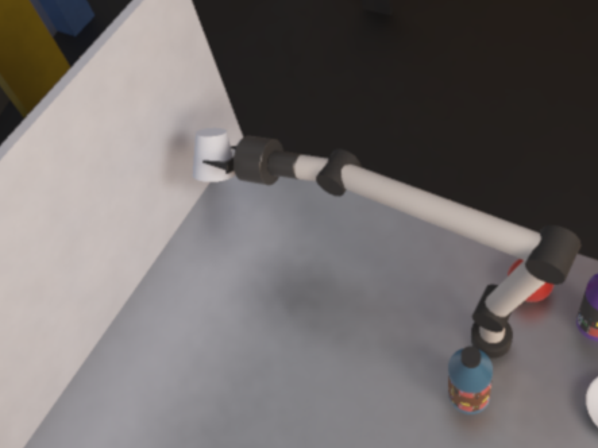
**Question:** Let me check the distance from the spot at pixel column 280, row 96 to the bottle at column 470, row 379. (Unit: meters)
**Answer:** About 2.01 metres

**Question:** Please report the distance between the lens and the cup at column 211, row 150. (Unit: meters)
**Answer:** About 1.23 metres

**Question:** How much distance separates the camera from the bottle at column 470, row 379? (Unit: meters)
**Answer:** About 1.10 metres

